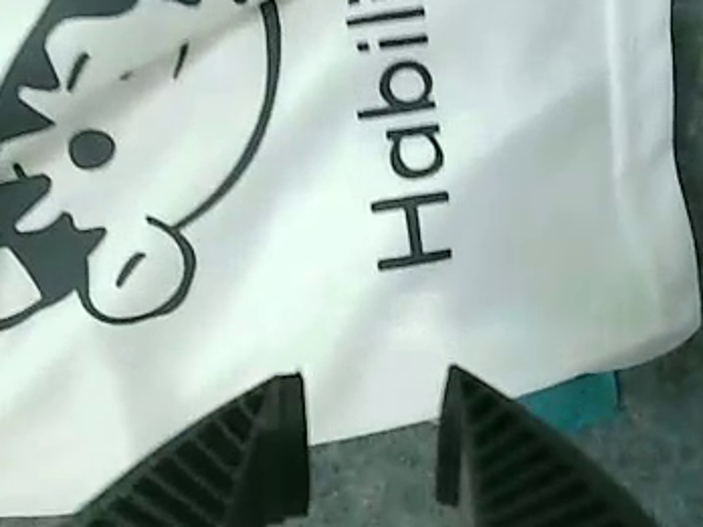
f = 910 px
distance camera pixel [483, 364] -> 21.6 centimeters
how much further back is pixel [378, 457] compared to pixel [229, 142] -> 4.9 centimeters
Tell me the distance from the viewpoint to pixel [308, 217]. -> 21.3 centimeters
